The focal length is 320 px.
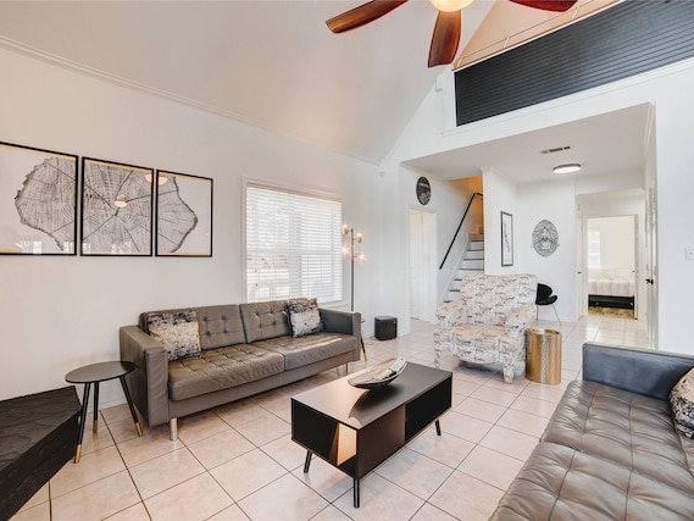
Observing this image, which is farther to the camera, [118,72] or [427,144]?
[427,144]

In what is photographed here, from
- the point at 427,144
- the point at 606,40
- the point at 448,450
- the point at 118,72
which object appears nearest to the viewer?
the point at 448,450

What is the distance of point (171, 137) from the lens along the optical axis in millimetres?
3089

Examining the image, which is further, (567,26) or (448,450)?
(567,26)

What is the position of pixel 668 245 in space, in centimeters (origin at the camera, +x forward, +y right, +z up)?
(327, 313, 14)

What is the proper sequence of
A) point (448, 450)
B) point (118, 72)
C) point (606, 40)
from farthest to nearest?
point (606, 40) → point (118, 72) → point (448, 450)

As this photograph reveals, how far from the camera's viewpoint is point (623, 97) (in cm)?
344

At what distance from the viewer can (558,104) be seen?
3800 millimetres

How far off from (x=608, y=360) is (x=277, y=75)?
378cm

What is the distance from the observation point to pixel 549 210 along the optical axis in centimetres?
658

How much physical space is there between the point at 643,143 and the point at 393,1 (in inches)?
169

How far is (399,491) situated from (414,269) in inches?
203

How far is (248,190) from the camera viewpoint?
3.72 metres

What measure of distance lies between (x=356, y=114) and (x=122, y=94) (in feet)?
8.81

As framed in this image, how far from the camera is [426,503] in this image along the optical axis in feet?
5.62

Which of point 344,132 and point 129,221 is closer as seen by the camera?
point 129,221

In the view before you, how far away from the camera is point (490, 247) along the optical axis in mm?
5541

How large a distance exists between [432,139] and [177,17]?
11.5ft

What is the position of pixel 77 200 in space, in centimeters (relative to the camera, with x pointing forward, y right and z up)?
(255, -220, 49)

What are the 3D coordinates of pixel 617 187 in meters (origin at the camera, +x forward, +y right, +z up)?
(5.93, 4.80, 1.30)

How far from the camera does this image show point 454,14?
2392mm

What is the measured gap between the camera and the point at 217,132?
342 centimetres

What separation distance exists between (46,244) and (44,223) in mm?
160
